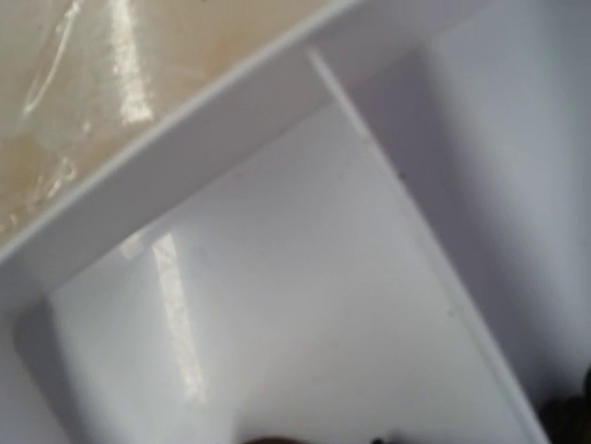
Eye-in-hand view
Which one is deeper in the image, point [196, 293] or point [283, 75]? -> point [196, 293]
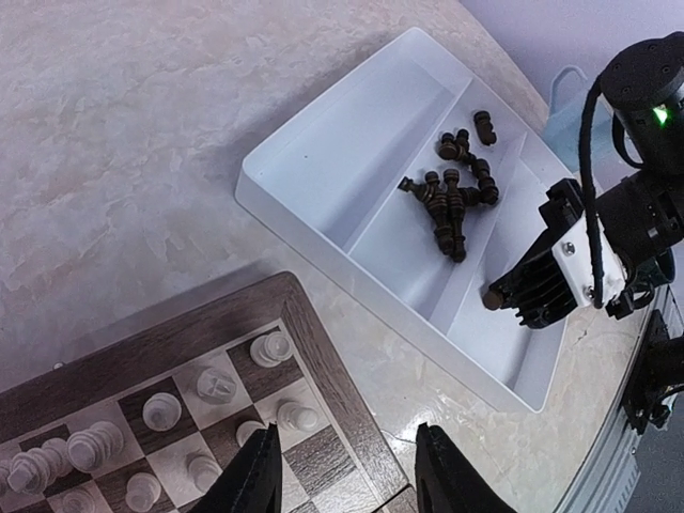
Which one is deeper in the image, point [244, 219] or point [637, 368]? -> point [637, 368]
